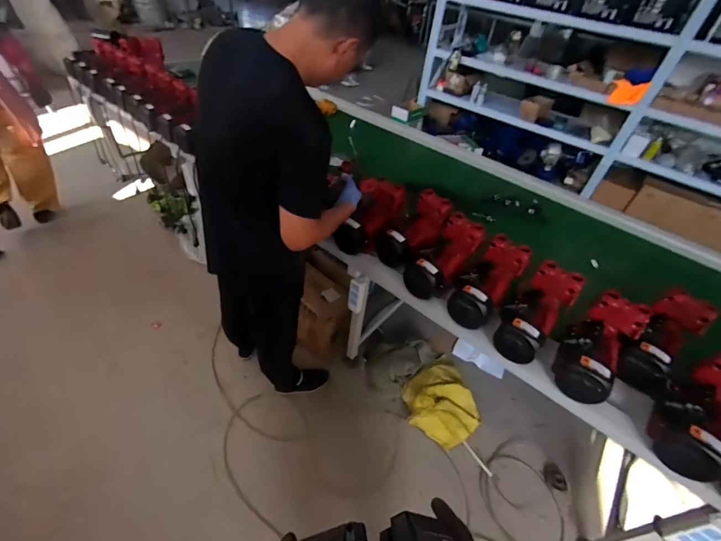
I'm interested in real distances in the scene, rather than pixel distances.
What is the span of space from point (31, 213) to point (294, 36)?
2222mm

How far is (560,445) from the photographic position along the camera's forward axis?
4.920ft

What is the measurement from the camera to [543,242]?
160.1cm

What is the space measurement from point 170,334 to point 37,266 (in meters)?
1.023

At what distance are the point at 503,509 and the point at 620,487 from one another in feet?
1.332

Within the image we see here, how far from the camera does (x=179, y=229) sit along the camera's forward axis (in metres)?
2.118

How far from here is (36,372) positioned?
5.387ft

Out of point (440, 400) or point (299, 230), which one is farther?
point (440, 400)

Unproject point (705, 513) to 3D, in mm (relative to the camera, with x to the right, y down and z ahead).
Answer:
(813, 573, 815)

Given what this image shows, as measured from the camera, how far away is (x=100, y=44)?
189.3cm

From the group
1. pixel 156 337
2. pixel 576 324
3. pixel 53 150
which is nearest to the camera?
pixel 576 324

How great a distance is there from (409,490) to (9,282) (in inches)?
93.69

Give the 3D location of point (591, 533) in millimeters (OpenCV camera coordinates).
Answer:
(952, 1082, 1422)

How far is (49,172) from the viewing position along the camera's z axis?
2.037 m

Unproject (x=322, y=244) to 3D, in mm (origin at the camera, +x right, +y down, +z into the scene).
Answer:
(-137, -93, 1246)

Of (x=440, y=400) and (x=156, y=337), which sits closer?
(x=440, y=400)

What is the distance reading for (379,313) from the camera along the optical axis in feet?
4.676

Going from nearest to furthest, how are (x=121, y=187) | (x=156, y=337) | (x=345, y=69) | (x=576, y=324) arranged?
(x=345, y=69)
(x=576, y=324)
(x=156, y=337)
(x=121, y=187)

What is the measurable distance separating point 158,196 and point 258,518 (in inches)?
74.35

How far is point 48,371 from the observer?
1.650 metres

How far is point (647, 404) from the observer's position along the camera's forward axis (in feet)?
2.693

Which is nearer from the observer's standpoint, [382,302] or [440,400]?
[382,302]

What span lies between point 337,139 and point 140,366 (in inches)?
61.36
